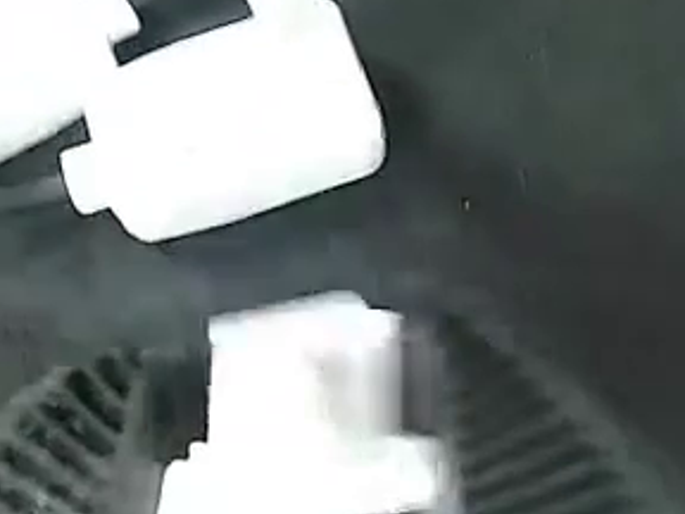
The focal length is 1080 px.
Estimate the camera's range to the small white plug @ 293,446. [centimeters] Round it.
12 cm

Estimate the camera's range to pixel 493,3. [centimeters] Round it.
20 cm

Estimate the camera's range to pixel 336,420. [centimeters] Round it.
12 cm

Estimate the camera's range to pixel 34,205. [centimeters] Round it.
20 cm

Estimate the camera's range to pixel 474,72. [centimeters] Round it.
20 cm

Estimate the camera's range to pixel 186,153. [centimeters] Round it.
18 cm

